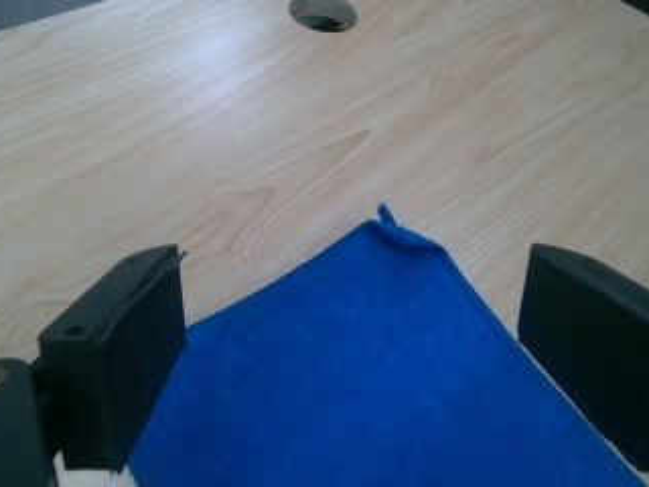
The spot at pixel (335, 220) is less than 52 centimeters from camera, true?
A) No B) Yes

B

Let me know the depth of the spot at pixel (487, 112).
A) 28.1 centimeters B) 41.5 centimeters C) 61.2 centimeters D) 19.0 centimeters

A

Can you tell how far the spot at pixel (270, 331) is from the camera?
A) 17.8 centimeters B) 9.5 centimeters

A

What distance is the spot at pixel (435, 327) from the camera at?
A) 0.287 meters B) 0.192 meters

B

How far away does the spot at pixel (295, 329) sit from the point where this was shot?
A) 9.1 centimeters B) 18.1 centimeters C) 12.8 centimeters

B

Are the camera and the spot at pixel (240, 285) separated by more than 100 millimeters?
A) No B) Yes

B

